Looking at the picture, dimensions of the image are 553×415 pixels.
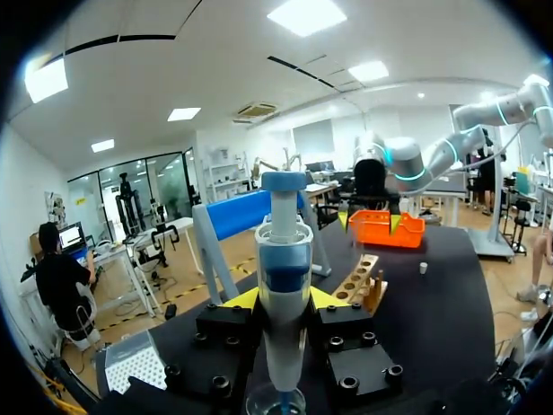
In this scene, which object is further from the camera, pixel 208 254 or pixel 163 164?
pixel 163 164

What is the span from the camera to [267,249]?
0.097 m

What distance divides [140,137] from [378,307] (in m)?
5.279

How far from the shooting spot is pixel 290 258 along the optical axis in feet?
0.307

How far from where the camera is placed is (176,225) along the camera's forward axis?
174.0 centimetres

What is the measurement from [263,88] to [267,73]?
58.9 centimetres

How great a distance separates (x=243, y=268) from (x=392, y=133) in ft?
16.088

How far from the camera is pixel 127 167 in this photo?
4307mm

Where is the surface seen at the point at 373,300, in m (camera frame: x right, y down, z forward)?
(0.201, 0.192, 0.326)

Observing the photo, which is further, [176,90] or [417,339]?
[176,90]

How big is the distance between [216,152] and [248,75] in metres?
2.709

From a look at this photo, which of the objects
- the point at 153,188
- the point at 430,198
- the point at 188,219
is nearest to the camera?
the point at 188,219

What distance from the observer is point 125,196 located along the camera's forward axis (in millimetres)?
2221

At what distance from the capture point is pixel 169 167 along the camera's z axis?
530.4 centimetres

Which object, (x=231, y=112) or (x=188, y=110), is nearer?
(x=188, y=110)

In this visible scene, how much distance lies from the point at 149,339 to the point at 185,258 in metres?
2.843

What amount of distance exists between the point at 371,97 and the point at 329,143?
2.312m

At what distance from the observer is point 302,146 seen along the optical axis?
6406 millimetres

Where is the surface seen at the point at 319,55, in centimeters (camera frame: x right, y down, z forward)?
(56.1, -211.6, 196.1)

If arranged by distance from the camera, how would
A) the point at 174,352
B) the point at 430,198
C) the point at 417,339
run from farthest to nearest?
the point at 430,198 > the point at 174,352 > the point at 417,339

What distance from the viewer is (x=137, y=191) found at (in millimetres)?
2479

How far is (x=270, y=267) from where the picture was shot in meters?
0.096

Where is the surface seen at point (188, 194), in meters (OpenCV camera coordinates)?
(-2.880, -0.452, 5.816)
